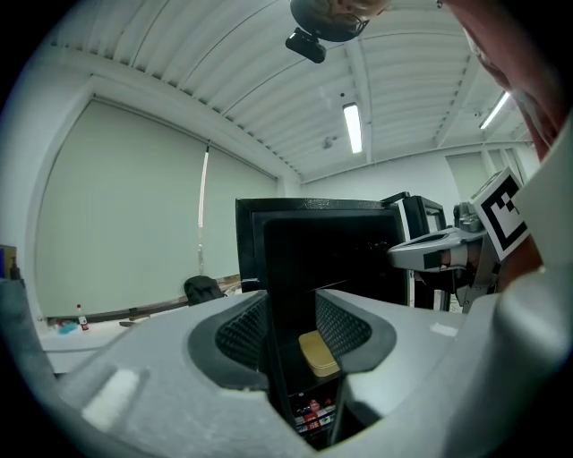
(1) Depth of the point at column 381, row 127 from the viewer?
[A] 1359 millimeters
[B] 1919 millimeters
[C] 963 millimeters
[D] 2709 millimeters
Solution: B
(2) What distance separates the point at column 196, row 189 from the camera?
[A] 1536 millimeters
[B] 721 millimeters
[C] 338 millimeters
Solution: A
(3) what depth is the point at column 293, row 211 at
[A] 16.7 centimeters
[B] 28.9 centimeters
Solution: A
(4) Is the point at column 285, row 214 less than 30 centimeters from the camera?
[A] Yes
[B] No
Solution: A
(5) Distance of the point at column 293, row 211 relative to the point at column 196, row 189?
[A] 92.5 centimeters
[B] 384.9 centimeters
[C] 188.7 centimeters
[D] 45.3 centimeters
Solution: C
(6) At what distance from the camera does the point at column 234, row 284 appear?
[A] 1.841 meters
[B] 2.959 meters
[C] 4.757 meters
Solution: A
